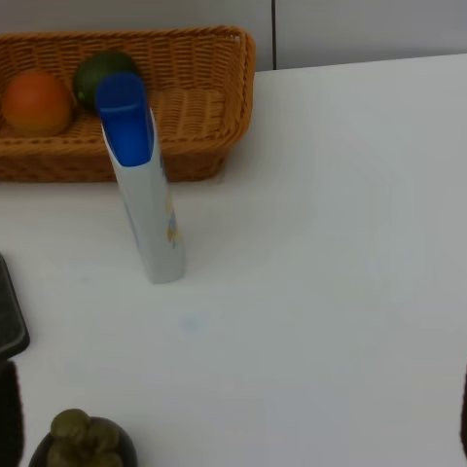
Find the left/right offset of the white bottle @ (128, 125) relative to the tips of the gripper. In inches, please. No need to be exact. Something like 2 in left.
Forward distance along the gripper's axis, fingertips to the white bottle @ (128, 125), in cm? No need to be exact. 26 cm.
